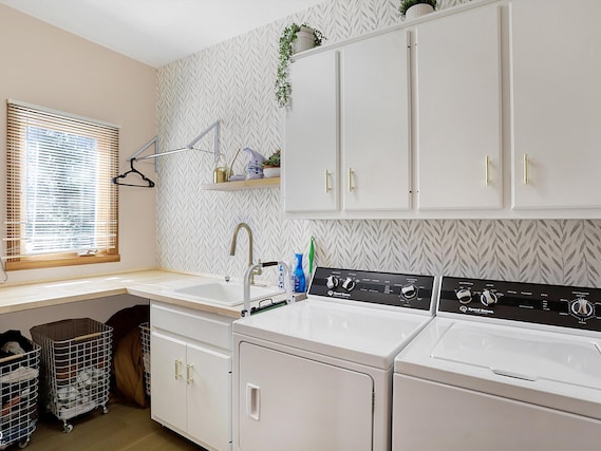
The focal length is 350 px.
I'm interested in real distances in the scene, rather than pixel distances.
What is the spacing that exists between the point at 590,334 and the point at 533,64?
3.34 ft

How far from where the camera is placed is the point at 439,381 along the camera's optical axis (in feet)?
3.39

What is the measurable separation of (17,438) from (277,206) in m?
2.03

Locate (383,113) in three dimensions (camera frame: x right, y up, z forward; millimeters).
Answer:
(389, 520, 1610)

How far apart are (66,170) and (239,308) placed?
1.90 meters

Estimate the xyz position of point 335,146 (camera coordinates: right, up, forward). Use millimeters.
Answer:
(178, 401, 1765)

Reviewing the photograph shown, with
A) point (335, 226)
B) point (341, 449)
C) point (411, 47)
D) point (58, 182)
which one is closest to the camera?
point (341, 449)

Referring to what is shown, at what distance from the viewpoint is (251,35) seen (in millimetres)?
2578

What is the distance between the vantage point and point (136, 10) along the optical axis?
7.66 feet

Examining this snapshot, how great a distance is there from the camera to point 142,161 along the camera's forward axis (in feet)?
10.4

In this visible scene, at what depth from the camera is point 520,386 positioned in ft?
3.06

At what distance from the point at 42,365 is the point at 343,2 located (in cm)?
312

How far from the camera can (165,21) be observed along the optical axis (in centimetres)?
247

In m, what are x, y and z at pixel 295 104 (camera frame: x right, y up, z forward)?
(-0.03, 0.67, 1.91)

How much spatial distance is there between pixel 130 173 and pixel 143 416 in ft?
6.35

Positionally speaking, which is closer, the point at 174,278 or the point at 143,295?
the point at 143,295

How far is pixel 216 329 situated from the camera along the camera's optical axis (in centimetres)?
185

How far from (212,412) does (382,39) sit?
206 cm

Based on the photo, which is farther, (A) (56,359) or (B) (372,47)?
(A) (56,359)

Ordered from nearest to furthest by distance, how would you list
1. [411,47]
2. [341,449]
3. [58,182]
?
[341,449] < [411,47] < [58,182]

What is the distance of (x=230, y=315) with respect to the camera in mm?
1762

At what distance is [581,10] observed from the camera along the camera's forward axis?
1.18m
